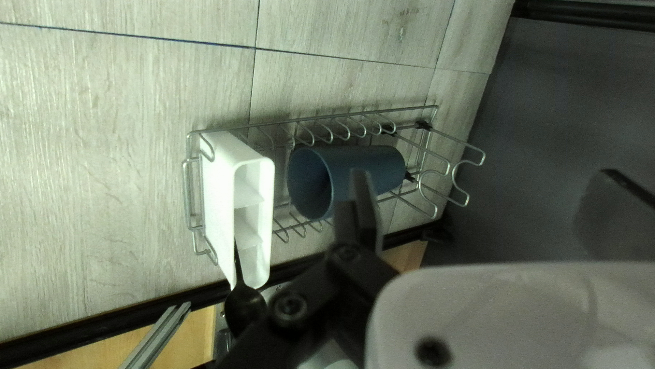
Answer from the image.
The spoon at (244, 307) appears at a camera distance of 35.2 cm.
The white holder at (218, 199) appears at a camera distance of 36.2 cm.
Pixel (457, 78) appears at a camera distance of 61.4 cm.
Pixel (174, 113) appears at a camera distance of 37.5 cm.
Pixel (426, 306) appears at a camera distance of 7.6 cm.
